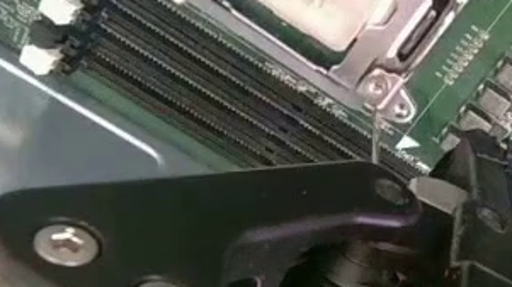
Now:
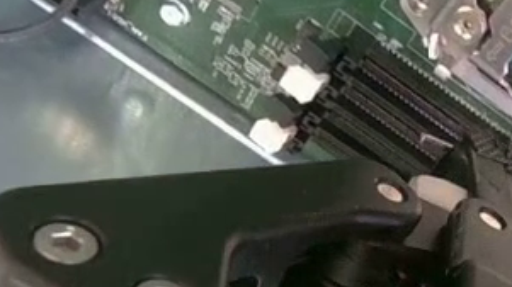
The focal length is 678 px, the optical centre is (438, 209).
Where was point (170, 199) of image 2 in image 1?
on the gripper
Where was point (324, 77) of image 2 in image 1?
[75, 1]
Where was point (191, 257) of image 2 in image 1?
on the gripper
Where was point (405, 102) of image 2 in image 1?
[155, 30]
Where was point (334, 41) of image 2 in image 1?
out of view
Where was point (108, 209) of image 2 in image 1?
on the gripper
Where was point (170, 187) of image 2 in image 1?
on the gripper
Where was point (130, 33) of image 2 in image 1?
out of view
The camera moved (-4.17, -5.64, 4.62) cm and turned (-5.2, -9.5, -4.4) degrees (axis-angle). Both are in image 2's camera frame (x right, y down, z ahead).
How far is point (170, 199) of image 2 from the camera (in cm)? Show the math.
In image 1: it moves with the camera, so can't triangulate
Depth by eye ~ 8.3 cm
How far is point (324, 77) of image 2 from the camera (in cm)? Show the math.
In image 1: (75, 1)
Lens distortion: too large to triangulate
Depth by eye ~ 16.6 cm
